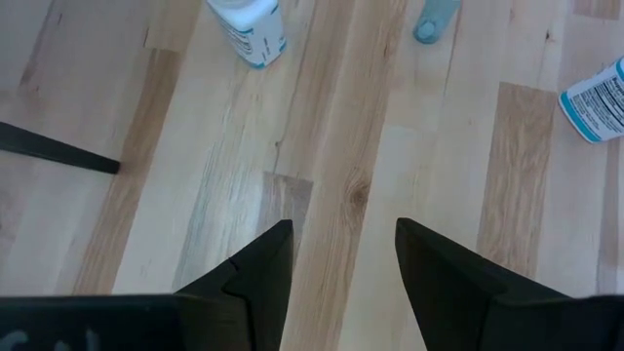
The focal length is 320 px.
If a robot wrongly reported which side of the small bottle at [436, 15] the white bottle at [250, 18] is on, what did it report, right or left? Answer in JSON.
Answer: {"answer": "right"}
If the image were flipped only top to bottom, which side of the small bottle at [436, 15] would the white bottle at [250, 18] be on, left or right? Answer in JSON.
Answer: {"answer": "left"}
